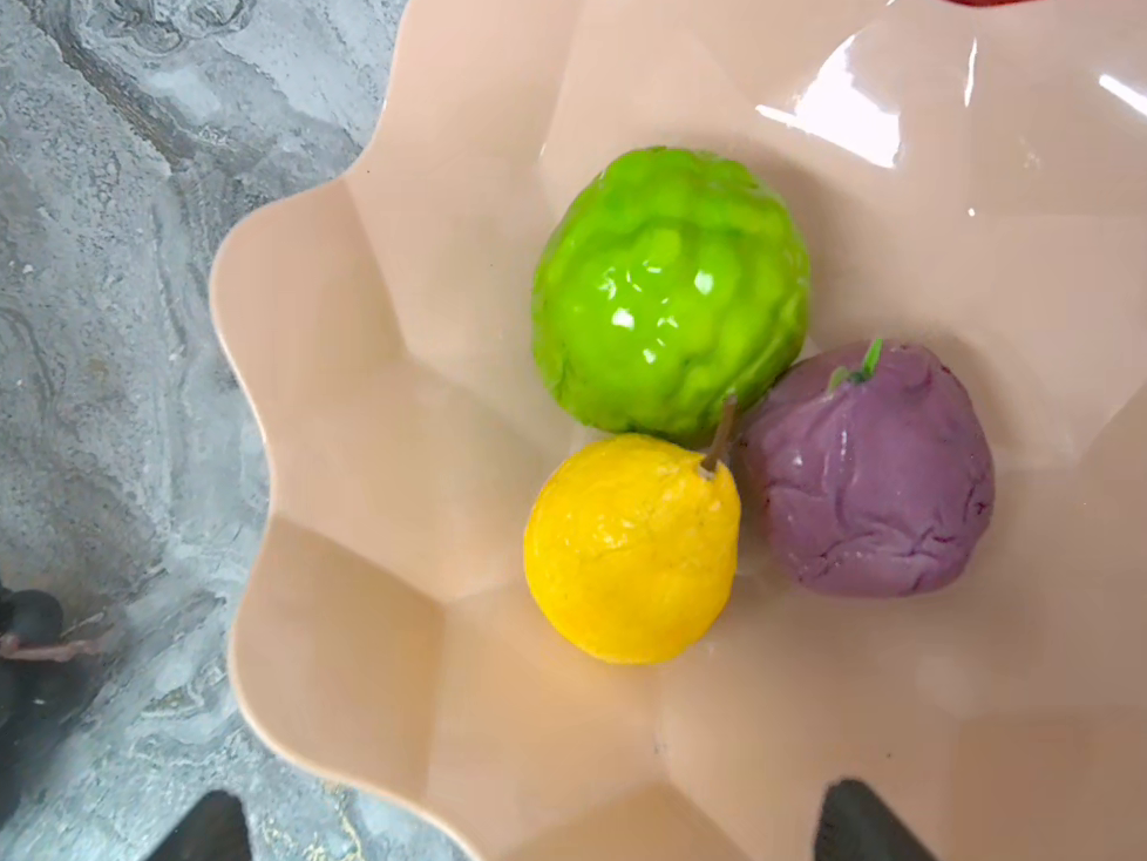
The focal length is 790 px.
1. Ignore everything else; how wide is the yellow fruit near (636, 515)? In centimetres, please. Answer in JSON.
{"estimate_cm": 5.0}
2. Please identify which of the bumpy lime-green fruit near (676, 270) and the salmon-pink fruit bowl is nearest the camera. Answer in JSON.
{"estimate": "bumpy lime-green fruit"}
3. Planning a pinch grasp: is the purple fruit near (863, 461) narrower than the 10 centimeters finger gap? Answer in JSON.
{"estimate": true}
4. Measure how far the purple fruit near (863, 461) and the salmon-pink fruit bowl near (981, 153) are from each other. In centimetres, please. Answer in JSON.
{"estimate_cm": 9.8}
